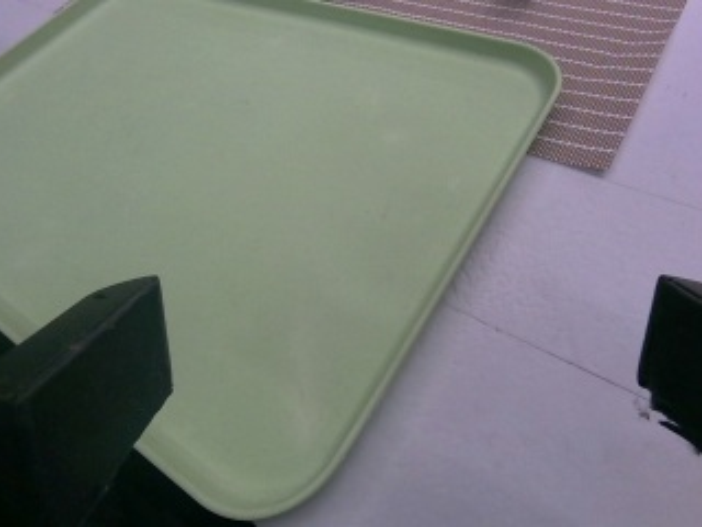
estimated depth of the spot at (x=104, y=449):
7.0 cm
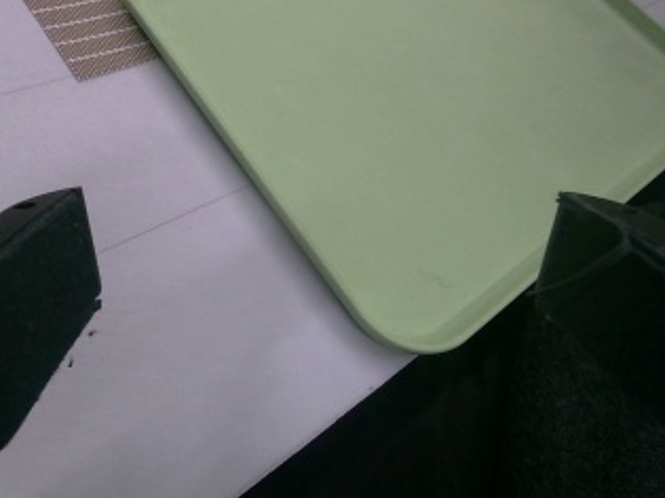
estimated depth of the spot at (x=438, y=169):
25.6 cm
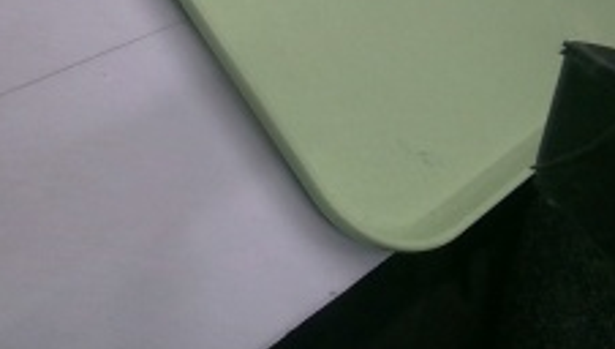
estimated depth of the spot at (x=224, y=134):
19.8 cm
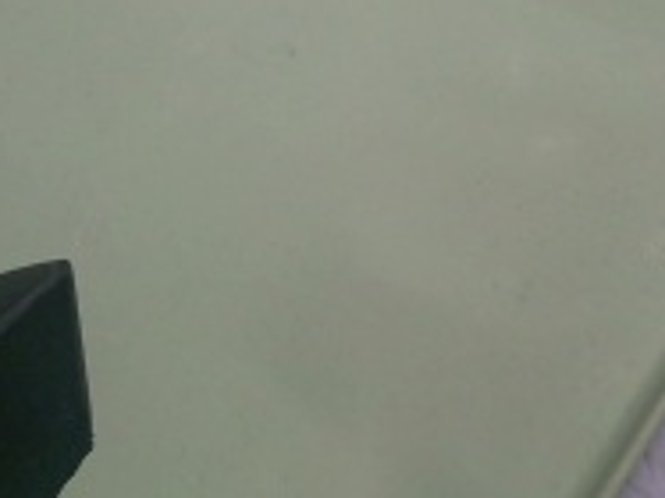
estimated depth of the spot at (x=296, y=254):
22.8 cm
